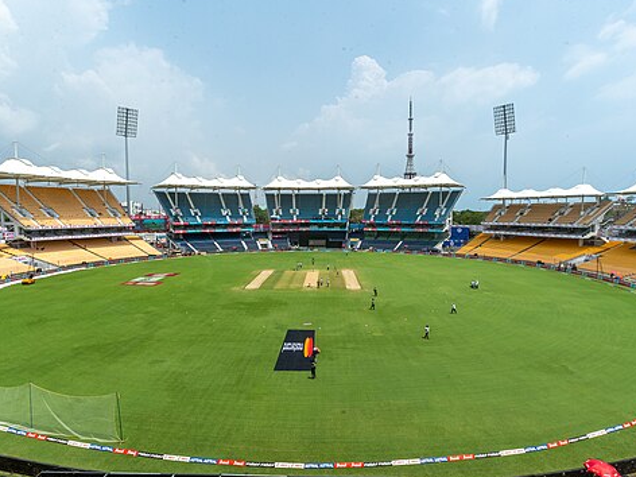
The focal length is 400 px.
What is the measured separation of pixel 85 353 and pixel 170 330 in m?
5.14

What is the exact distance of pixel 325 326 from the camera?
2672cm

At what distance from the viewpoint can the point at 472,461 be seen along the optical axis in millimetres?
12547

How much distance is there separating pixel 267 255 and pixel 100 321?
144ft

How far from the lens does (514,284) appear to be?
138 feet

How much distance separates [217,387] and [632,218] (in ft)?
209

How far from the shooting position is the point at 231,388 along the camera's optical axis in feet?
57.1

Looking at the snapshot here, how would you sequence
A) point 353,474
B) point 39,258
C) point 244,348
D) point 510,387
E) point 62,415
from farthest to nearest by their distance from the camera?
1. point 39,258
2. point 244,348
3. point 510,387
4. point 62,415
5. point 353,474

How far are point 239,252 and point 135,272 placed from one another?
27.0m

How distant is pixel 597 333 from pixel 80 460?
92.8 ft

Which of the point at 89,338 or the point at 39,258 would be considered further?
the point at 39,258

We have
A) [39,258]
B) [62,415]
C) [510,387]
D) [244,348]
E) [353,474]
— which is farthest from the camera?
[39,258]

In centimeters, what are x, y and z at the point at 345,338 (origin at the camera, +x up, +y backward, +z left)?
(-603, -2426, -164)

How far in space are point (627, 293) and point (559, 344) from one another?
22134mm

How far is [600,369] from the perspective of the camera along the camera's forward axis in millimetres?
19784

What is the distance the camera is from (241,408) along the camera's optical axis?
15.7 metres

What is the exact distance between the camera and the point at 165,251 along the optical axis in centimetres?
7299

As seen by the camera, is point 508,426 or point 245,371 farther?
point 245,371

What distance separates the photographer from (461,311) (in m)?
30.7

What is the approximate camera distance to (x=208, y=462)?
40.6 feet

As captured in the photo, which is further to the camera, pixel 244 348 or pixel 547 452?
pixel 244 348

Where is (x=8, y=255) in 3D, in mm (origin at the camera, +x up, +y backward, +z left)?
(-2206, -52149, 40090)

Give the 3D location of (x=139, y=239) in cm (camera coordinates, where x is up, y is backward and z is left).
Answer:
(-16, -7451, 3301)
